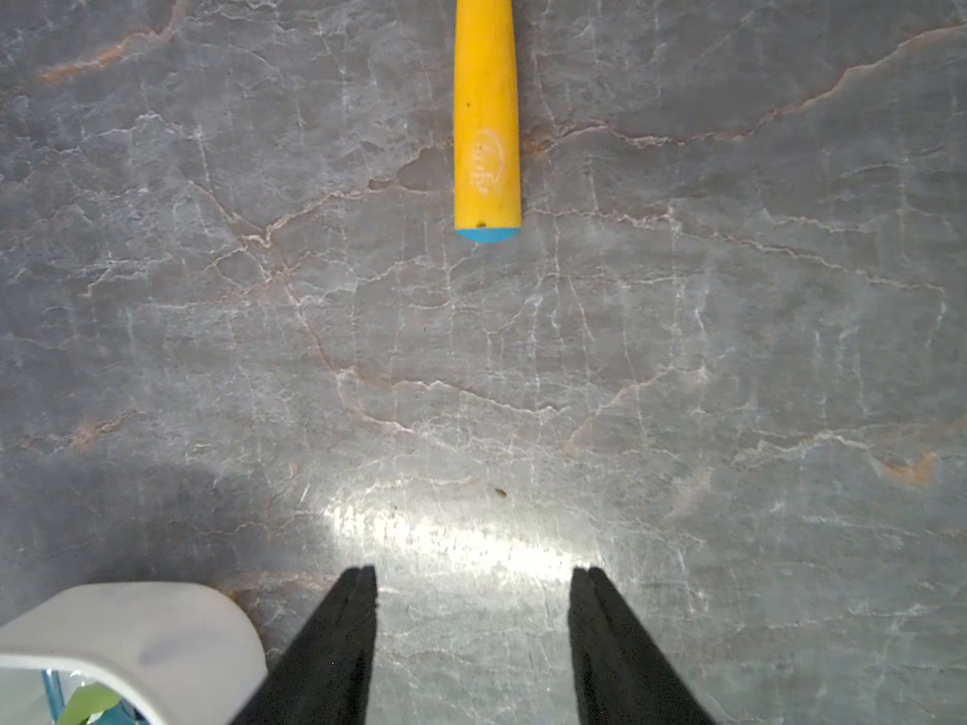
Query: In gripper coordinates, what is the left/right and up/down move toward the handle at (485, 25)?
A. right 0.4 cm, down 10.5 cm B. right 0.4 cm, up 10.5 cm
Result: B
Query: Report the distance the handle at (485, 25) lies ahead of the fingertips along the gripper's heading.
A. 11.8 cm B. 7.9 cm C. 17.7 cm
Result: A
